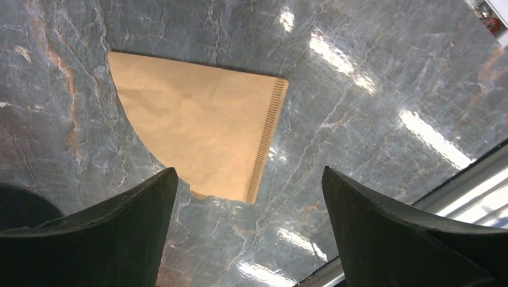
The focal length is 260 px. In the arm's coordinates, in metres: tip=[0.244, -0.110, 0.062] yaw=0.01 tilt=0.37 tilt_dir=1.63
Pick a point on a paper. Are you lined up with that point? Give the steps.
Paper: pixel (202, 109)
Going straight down, the gripper lands at: (250, 133)
Error right in the picture ≈ -0.035 m
Error up in the picture ≈ 0.020 m
Picture right, in the arm's axes = (cos(yaw), sin(yaw)) = (cos(0.01), sin(0.01)) = (1.000, 0.010)
Picture up, in the arm's axes = (-sin(yaw), cos(yaw)) = (-0.010, 1.000)
Move = error right × picture right + error up × picture up = -0.035 × (1.000, 0.010) + 0.020 × (-0.010, 1.000) = (-0.035, 0.020) m
Goal = tip + move = (0.244, -0.110) + (-0.035, 0.020) = (0.209, -0.090) m
Length of the move = √((-0.035)² + 0.020²) = 0.040 m
Lined up (within 0.02 m)? 0.040 ≥ 0.02, so no
